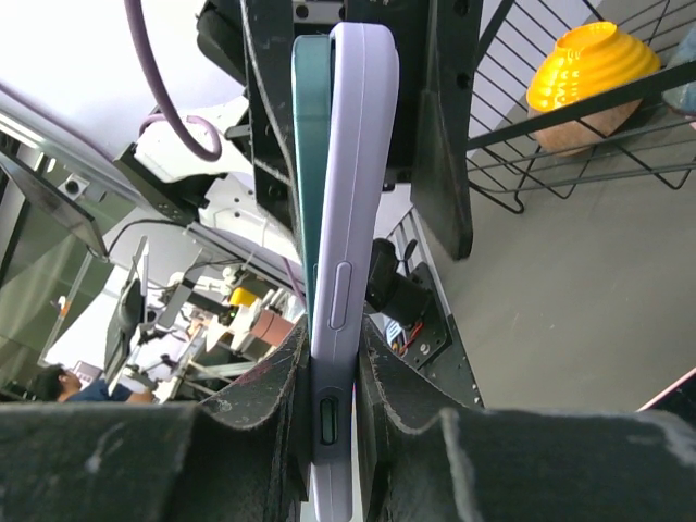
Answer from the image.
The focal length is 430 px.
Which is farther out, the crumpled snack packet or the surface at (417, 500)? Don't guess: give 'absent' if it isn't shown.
absent
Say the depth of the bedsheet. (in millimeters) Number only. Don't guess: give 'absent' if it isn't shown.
absent
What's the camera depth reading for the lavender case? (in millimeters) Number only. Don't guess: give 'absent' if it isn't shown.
92
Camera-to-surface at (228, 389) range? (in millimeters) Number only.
84
